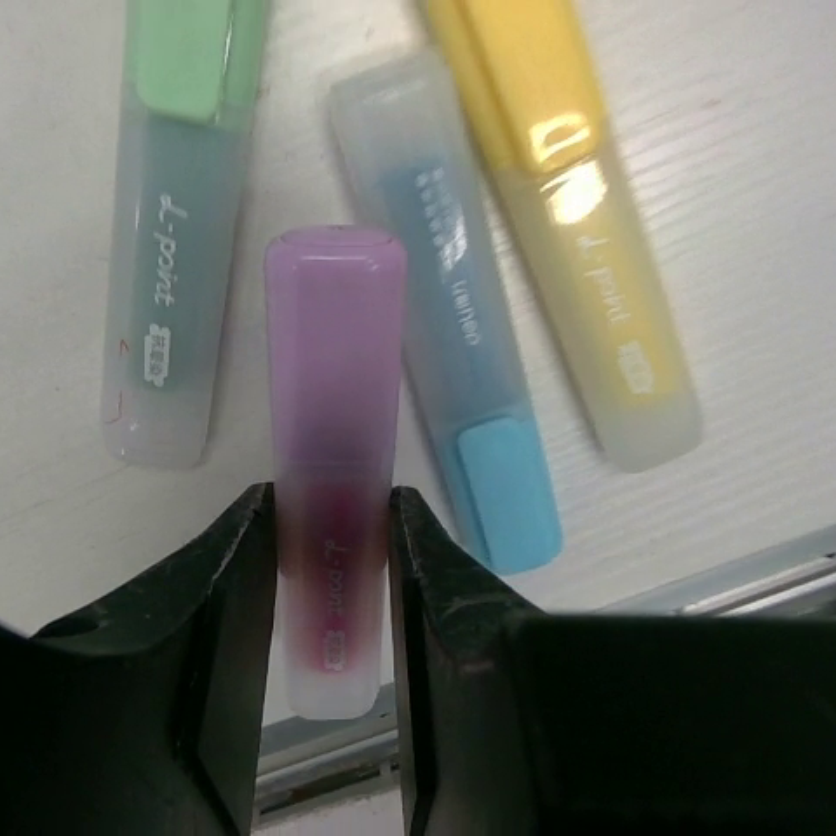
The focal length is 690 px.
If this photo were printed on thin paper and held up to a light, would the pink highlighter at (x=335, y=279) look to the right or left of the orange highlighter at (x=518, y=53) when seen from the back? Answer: right
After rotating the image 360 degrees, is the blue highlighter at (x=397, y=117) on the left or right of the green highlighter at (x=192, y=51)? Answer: right
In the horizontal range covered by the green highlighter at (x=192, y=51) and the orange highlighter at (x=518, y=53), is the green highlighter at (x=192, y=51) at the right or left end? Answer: left
